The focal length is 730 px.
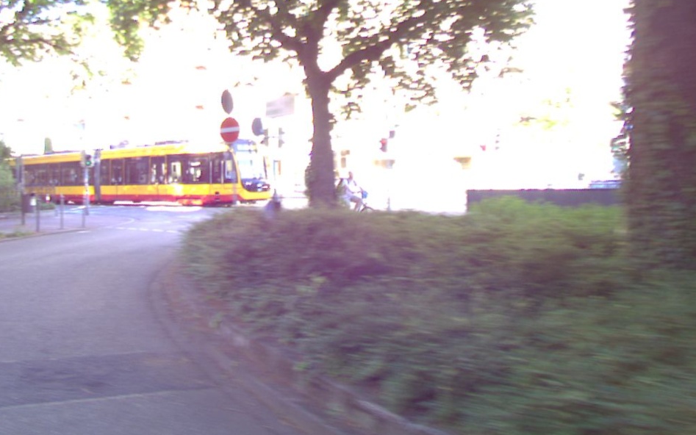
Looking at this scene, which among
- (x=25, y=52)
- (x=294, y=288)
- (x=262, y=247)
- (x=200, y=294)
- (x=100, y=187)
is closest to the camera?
(x=294, y=288)

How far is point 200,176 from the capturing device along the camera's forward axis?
36.8 m

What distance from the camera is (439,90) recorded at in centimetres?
1658

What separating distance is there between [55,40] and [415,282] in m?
20.4

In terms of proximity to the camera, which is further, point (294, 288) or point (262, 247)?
point (262, 247)

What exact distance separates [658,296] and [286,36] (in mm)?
11565

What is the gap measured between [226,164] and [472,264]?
104 ft

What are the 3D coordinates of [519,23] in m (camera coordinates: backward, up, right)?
(-12.70, 3.14, 2.78)

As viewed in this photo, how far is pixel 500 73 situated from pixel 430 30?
283 cm

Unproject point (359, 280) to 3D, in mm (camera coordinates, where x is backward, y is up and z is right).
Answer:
(-7007, -565, 89)

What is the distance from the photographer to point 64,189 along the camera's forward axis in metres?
45.7

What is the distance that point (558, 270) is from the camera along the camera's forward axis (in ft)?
20.3

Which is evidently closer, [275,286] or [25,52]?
[275,286]

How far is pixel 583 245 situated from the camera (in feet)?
23.1

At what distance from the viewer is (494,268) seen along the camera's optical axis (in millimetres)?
6827

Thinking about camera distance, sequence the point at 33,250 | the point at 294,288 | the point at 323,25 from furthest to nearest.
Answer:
the point at 33,250, the point at 323,25, the point at 294,288

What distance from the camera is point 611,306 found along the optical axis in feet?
17.3

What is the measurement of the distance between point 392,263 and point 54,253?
11.8 m

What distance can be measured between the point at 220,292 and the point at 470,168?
43806mm

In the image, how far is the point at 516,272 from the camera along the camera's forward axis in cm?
631

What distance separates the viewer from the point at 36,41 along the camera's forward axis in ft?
75.2

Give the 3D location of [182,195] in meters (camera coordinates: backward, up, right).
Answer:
(-37.52, 1.13, -8.63)

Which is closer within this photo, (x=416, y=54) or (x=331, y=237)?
(x=331, y=237)
